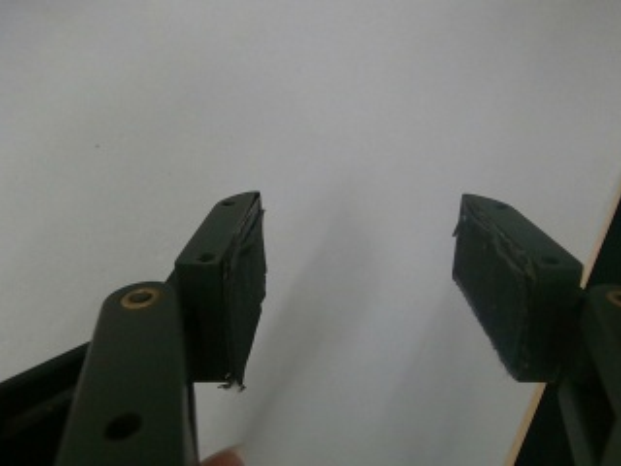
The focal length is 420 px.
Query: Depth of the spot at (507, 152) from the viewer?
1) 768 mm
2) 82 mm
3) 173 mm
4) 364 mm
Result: 3
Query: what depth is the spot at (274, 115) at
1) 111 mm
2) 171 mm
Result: 2
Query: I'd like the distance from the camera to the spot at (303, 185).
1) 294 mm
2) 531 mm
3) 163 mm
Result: 3
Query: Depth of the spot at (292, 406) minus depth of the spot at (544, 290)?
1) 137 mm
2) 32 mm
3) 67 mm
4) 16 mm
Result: 3
